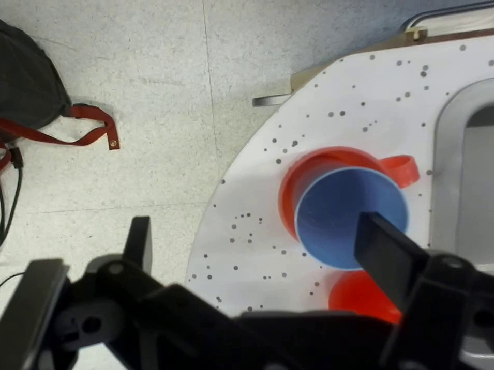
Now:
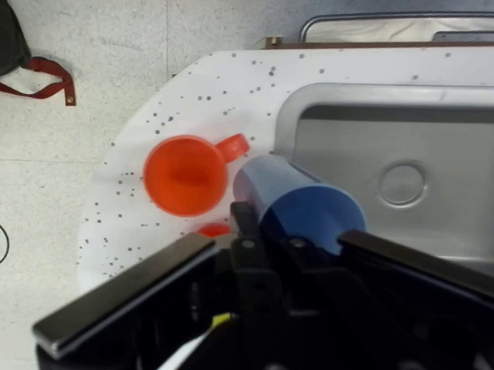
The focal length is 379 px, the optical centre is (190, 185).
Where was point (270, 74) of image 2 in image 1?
[422, 74]
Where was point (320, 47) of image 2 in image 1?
[484, 35]
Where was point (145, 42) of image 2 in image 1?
[186, 76]
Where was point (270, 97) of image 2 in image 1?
[424, 103]
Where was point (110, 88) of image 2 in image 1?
[153, 127]
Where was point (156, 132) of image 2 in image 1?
[278, 161]
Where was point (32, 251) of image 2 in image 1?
hidden
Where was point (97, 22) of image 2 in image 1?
[136, 62]
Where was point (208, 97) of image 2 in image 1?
[342, 112]
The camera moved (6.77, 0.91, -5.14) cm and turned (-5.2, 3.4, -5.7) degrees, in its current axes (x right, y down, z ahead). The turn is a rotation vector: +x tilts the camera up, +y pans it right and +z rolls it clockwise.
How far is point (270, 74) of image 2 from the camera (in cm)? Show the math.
Match in image 1: (422, 74)
Lens distortion: small
Corrected for the turn = (422, 74) rotated by (5.2, -3.4, 5.7) degrees = (409, 63)
Parallax in x = 409 − 270 = 139 px
Pixels from centre = 409 − 190 = 219 px
Depth = (focal length × move right − pixels from centre × move ahead) ÷ parallax = (379 × 6.77 − 219 × (-5.14)) ÷ 139 = (2565.83 − (-1125.66)) ÷ 139 = 3691.49 ÷ 139 = 26.6 cm
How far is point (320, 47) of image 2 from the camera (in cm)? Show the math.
Match in image 1: (484, 35)
Lens distortion: small
Corrected for the turn = (484, 35) rotated by (5.2, -3.4, 5.7) degrees = (474, 31)
Parallax in x = 474 − 320 = 154 px
Pixels from centre = 474 − 190 = 284 px
Depth = (focal length × move right − pixels from centre × move ahead) ÷ parallax = (379 × 6.77 − 284 × (-5.14)) ÷ 154 = (2565.83 − (-1459.76)) ÷ 154 = 4025.59 ÷ 154 = 26.1 cm
